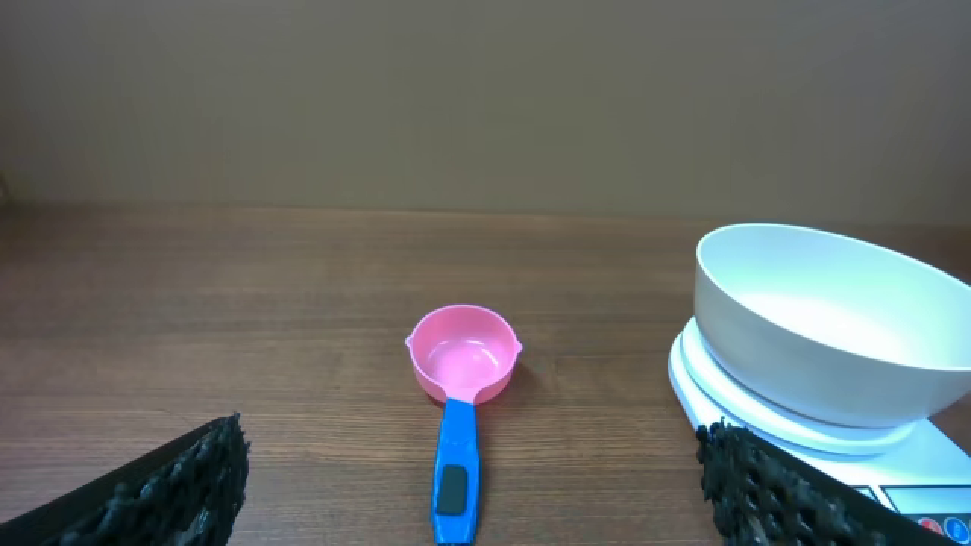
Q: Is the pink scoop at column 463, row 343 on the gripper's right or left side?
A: Left.
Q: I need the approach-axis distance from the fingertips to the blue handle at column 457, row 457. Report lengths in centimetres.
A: 13.1 centimetres.
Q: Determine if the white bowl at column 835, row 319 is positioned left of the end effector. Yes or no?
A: No.
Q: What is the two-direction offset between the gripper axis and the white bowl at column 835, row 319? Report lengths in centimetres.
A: Right by 25.6 centimetres / down by 11.4 centimetres.
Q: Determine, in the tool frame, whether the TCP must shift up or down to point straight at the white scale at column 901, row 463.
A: Down.
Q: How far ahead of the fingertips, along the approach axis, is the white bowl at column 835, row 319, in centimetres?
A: 23.6 centimetres.
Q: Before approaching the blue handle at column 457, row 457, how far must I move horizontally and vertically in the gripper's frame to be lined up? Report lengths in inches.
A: Left by 0.6 inches / down by 5.5 inches.
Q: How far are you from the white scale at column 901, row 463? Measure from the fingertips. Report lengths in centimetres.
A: 31.5 centimetres.
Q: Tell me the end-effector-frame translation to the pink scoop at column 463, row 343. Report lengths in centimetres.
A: Left by 1.7 centimetres / down by 13.7 centimetres / forward by 23.8 centimetres.
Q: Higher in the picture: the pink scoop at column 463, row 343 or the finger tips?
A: The pink scoop at column 463, row 343.
